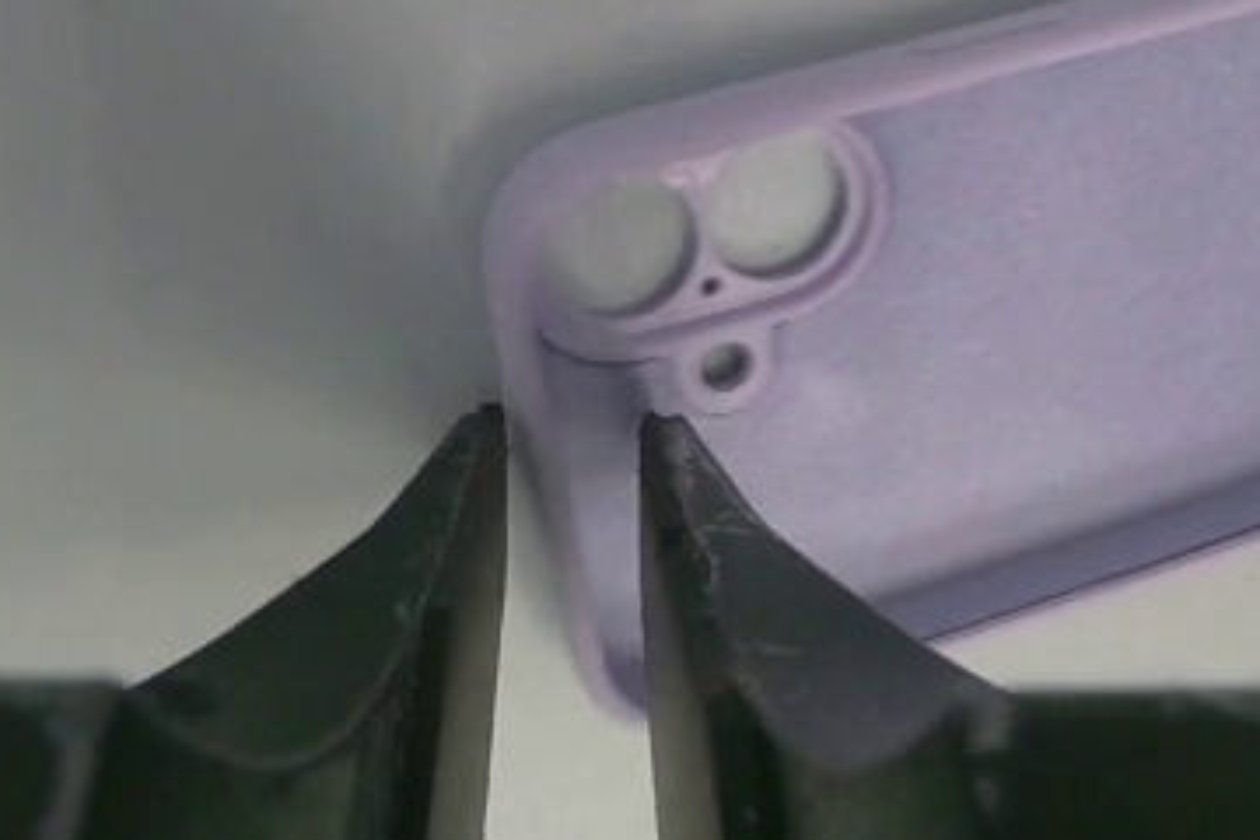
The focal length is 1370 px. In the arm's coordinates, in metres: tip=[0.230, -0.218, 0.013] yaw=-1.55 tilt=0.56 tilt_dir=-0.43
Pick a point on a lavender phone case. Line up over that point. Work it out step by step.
Lavender phone case: pixel (1219, 253)
Going straight down, the gripper lands at: (556, 428)
Offset right in the image ≈ 0.084 m
Offset up in the image ≈ 0.012 m
Image right, in the arm's axes = (cos(yaw), sin(yaw)) = (cos(-1.55), sin(-1.55)) = (0.021, -1.000)
Image up, in the arm's axes = (-sin(yaw), cos(yaw)) = (1.000, 0.021)
Move = offset right × image right + offset up × image up = 0.084 × (0.021, -1.000) + 0.012 × (1.000, 0.021) = (0.014, -0.084) m
Goal = tip + move = (0.230, -0.218) + (0.014, -0.084) = (0.244, -0.302) m
Length of the move = √(0.014² + (-0.084)²) = 0.085 m
Already lined up (within 0.02 m)? 0.085 ≥ 0.02, so no
